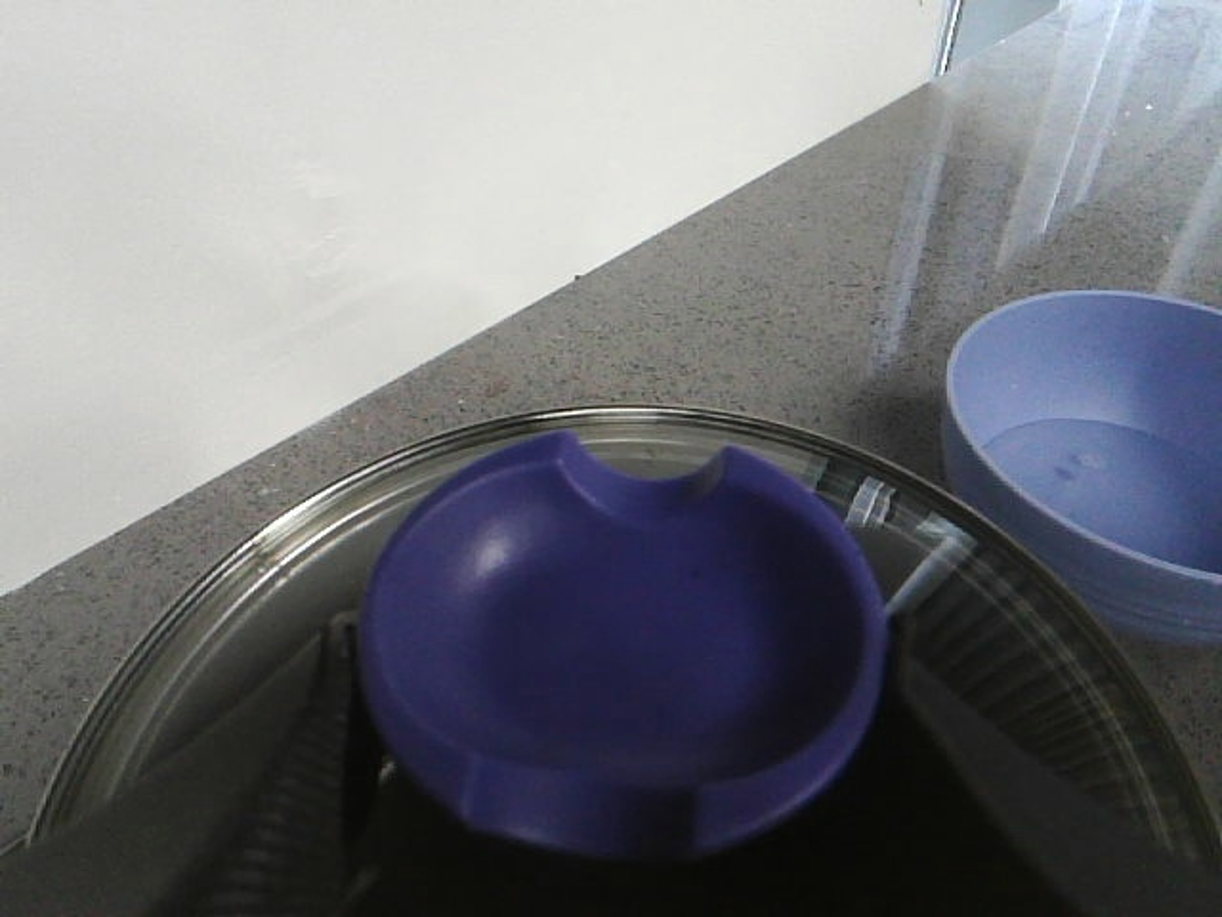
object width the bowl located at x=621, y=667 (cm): 5.4
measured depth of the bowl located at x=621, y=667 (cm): 10.2
